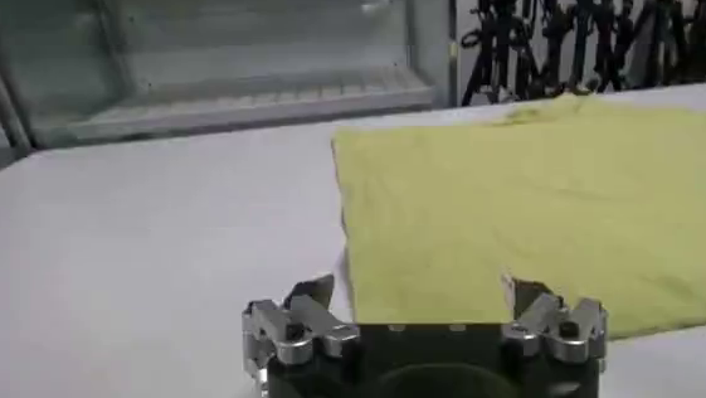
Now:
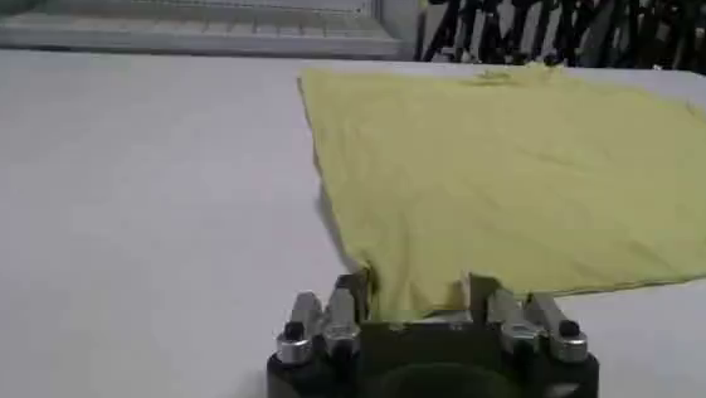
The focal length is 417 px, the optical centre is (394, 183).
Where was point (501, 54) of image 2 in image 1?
[540, 86]
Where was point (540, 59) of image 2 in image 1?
[581, 86]
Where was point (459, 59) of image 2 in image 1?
[497, 97]
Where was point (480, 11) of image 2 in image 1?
[512, 48]
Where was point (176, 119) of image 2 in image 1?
[221, 192]
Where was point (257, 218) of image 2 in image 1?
[285, 281]
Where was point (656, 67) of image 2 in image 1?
out of view
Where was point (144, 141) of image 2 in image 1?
[192, 216]
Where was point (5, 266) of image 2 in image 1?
[74, 341]
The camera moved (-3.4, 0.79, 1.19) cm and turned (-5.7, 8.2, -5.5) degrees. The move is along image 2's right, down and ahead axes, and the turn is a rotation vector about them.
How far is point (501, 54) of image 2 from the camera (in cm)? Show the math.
Match in image 1: (540, 86)
Lens distortion: small
With the camera's turn undone = (540, 86) rotated by (5.7, -8.2, 5.5) degrees = (489, 58)
Shift in x = 489 - 501 = -12 px
Pixels from centre = 489 - 394 = 95 px
Depth = (focal length · move right - pixels from centre · move ahead) / shift = (417 · (-3.4) - 95 · 1.19) / (-12) = (-1417.8 - 113.05) / (-12) = -1530.85 / (-12) = 127.6 cm
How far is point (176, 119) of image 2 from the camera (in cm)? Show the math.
Match in image 1: (221, 192)
Lens distortion: small
With the camera's turn undone = (221, 192) rotated by (5.7, -8.2, 5.5) degrees = (147, 129)
Shift in x = 147 - 176 = -29 px
Pixels from centre = 147 - 394 = -247 px
Depth = (focal length · move right - pixels from centre · move ahead) / shift = (417 · (-3.4) - (-247) · 1.19) / (-29) = (-1417.8 - (-293.93)) / (-29) = -1123.87 / (-29) = 38.8 cm
